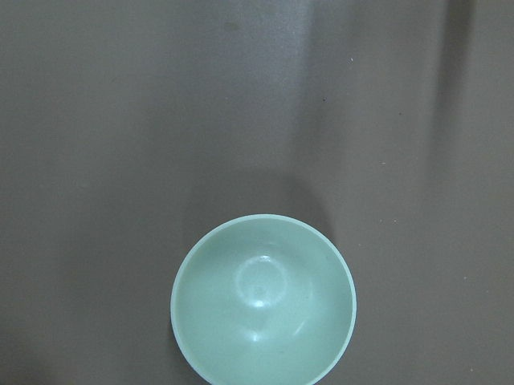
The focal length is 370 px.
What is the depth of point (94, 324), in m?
0.32
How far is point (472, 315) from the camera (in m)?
0.34
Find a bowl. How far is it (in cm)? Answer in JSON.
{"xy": [263, 306], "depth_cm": 32.0}
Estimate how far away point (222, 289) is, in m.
0.31
